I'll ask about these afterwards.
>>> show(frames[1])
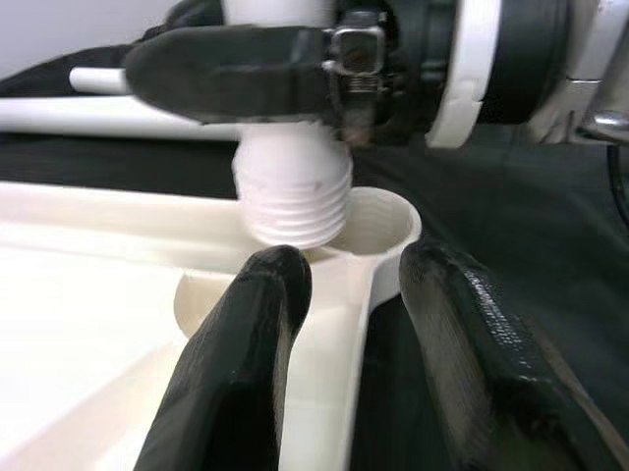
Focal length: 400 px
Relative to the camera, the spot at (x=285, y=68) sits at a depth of 0.099 m.
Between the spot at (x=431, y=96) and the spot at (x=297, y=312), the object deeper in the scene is the spot at (x=431, y=96).
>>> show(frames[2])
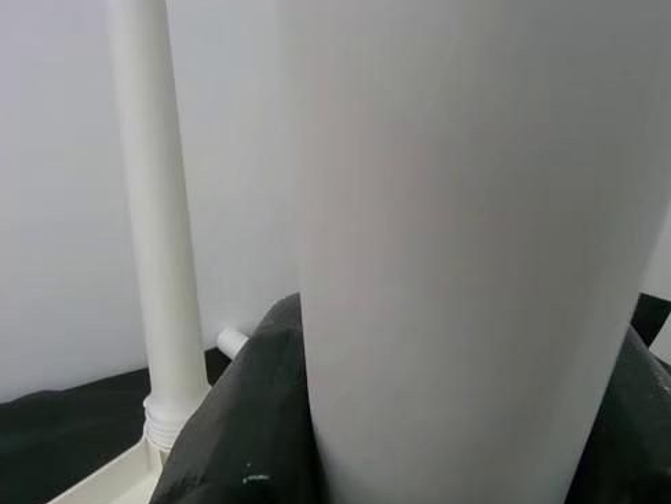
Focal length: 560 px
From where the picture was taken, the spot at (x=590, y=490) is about 0.058 m away.
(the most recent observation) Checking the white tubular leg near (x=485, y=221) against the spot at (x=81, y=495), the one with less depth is the white tubular leg near (x=485, y=221).
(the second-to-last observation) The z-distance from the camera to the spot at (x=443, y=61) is 0.103 m.
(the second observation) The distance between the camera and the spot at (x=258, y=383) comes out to 0.064 m.
